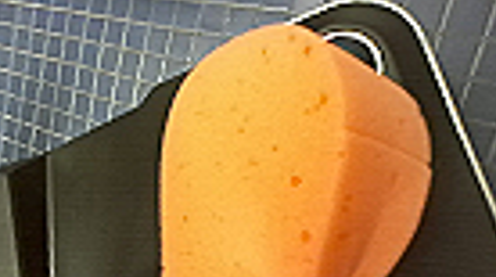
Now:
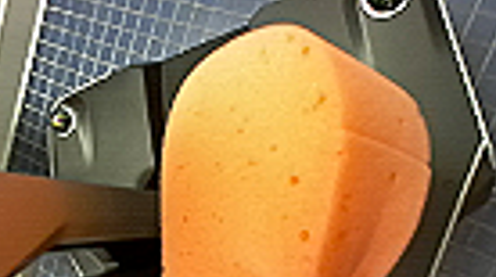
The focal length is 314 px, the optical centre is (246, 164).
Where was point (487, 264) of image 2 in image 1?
out of view
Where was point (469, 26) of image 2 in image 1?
[478, 62]
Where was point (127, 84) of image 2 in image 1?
out of view
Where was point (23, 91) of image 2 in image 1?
out of view
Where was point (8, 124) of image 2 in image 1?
out of view
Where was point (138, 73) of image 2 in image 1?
[3, 183]
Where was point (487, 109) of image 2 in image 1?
out of view
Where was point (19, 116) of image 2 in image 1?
out of view
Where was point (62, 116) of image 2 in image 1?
out of view
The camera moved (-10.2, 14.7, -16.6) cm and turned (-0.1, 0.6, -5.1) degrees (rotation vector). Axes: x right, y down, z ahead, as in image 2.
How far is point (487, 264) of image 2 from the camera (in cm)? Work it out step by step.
Match in image 1: out of view, so can't triangulate
Estimated depth ≈ 57.8 cm
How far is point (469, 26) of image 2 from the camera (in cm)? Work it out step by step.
Match in image 1: (478, 62)
Lens distortion: small
Without the rotation = (478, 62) rotated by (0.1, -0.6, 5.1) degrees = (481, 83)
Disparity in y = 83 − 26 = 57 px
Pixels from centre = 83 − 164 = -81 px
Depth = (focal length × move down − pixels from centre × move ahead) ÷ disparity = (314 × 14.7 − (-81) × (-16.6)) ÷ 57 = (4615.8 − 1344.6) ÷ 57 = 3271.2 ÷ 57 = 57.4 cm
